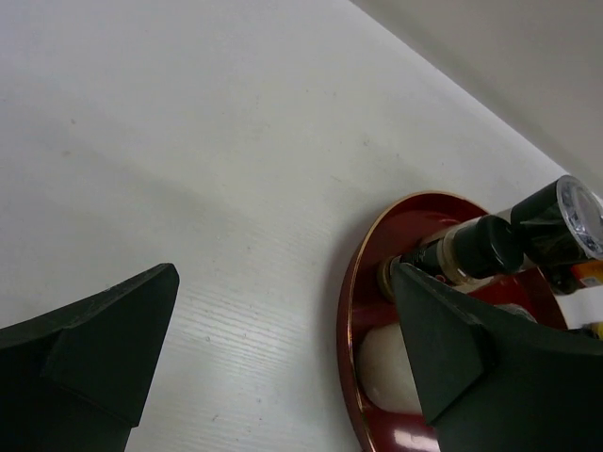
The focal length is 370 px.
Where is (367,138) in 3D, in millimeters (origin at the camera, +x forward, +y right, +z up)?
(376, 75, 95)

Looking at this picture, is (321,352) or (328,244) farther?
(328,244)

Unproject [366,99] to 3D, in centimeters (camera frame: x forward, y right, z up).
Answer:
(40.1, 7.9, 14.4)

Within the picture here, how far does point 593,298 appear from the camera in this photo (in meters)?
0.50

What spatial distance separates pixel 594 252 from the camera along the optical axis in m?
0.24

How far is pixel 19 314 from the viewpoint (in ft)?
0.61

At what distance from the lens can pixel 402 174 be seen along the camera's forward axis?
1.260ft

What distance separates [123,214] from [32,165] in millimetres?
57

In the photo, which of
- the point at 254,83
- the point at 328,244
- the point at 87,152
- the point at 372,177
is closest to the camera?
the point at 87,152

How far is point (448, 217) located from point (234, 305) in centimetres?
26.0

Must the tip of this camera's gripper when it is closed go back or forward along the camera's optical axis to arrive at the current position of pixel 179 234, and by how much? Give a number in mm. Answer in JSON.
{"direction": "forward", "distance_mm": 94}

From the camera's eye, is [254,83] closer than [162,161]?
No

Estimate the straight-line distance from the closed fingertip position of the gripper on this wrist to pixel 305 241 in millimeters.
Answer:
143

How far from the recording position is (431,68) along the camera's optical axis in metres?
0.50

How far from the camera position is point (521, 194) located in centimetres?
50.1

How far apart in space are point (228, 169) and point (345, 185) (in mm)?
112

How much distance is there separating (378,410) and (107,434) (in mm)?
215

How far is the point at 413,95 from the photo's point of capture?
451 mm

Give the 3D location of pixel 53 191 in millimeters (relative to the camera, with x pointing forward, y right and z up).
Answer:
(214, -142, 23)

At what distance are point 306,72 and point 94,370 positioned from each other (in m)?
0.34

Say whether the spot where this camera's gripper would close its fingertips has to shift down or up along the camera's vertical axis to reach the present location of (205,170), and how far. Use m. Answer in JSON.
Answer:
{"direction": "up", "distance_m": 0.061}

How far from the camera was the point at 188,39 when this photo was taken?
1.005 feet

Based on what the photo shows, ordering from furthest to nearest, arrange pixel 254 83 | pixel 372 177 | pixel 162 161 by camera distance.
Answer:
1. pixel 372 177
2. pixel 254 83
3. pixel 162 161

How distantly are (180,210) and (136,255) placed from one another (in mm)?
43

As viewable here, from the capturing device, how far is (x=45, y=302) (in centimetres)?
19.4

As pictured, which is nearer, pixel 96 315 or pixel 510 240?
pixel 96 315

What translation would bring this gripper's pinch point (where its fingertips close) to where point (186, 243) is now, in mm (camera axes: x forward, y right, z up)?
(94, -67, 9)
